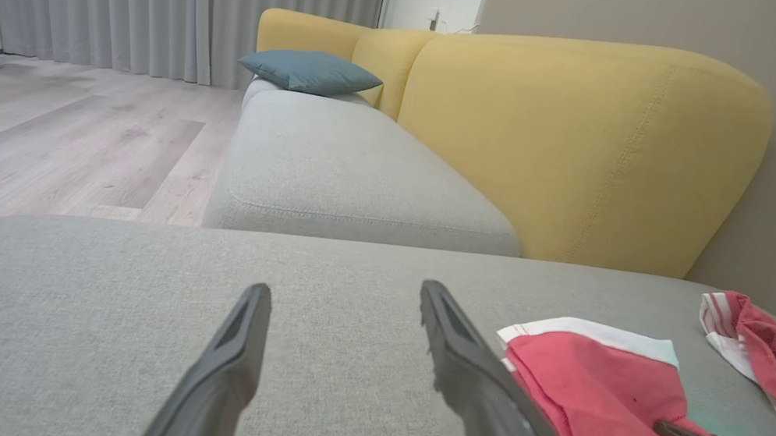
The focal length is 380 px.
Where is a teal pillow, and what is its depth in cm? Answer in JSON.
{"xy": [302, 71], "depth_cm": 153.9}
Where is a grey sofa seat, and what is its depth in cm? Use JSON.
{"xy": [29, 331], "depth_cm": 24.3}
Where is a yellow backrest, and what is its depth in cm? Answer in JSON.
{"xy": [604, 136], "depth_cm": 59.6}
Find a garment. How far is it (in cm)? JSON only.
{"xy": [597, 373], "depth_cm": 24.1}
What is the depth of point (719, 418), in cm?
28.0
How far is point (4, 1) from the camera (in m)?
2.824
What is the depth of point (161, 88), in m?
2.849
